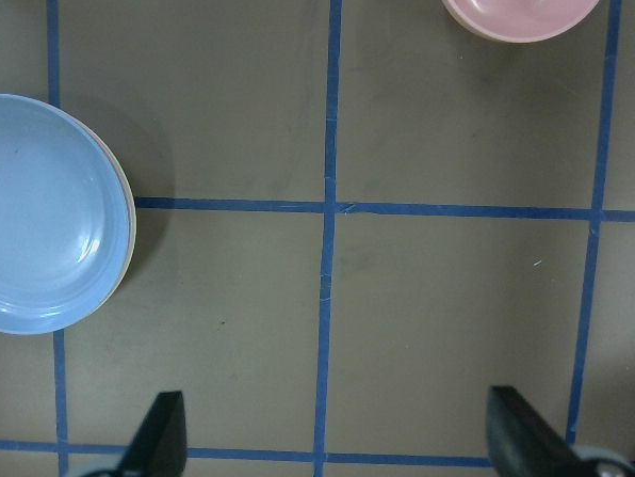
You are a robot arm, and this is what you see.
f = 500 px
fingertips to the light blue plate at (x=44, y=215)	left 23.7 centimetres / up 3.2 centimetres / forward 28.5 centimetres
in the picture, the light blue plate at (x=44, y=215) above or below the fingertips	above
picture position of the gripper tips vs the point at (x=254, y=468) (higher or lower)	higher
